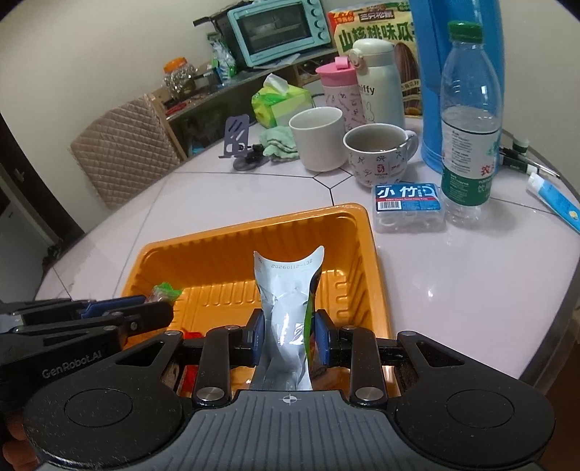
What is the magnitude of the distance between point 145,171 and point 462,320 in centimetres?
126.4

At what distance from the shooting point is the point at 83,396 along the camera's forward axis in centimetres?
4.4

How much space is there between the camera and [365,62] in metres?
0.312

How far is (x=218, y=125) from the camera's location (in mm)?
1313

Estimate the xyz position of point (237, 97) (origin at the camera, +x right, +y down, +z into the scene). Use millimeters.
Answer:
(-284, -836, 1300)

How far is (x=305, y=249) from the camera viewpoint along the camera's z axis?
0.284 metres

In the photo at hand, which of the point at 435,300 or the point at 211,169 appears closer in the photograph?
the point at 435,300

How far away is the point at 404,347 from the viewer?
7.9cm

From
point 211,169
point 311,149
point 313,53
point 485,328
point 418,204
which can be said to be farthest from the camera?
point 313,53

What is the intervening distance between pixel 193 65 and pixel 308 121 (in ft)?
3.591

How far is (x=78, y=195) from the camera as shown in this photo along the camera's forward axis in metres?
1.151

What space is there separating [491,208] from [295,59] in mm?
1082

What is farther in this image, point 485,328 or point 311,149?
point 311,149

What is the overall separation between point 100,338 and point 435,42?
1.211ft

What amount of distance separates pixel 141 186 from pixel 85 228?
57.6 centimetres

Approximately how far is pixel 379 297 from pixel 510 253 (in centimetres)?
19.9

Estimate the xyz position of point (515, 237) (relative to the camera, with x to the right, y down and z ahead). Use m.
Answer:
(0.277, -0.016, 0.247)

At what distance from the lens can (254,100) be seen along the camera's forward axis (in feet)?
1.930

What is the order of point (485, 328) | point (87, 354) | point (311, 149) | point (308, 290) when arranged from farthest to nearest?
1. point (311, 149)
2. point (485, 328)
3. point (308, 290)
4. point (87, 354)

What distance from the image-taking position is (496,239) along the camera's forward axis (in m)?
0.257

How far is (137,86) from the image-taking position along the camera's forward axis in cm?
99.4

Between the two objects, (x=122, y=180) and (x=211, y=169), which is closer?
(x=211, y=169)

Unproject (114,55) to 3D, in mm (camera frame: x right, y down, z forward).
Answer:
(-843, -936, 835)
